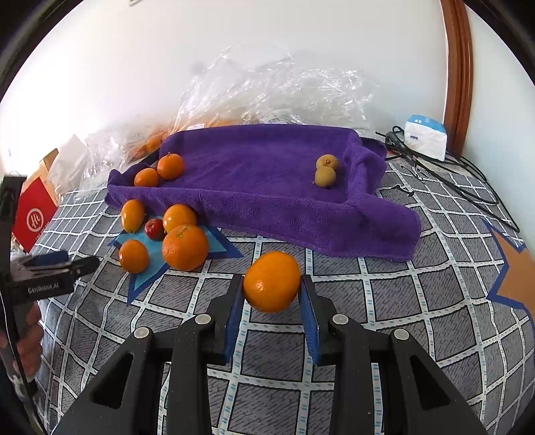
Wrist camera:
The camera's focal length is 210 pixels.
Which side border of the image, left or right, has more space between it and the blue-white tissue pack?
left
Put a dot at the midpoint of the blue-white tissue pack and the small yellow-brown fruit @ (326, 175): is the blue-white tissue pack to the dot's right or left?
right
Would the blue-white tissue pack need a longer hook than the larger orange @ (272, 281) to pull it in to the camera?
yes
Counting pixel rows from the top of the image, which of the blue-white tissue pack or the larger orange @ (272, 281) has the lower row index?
the blue-white tissue pack
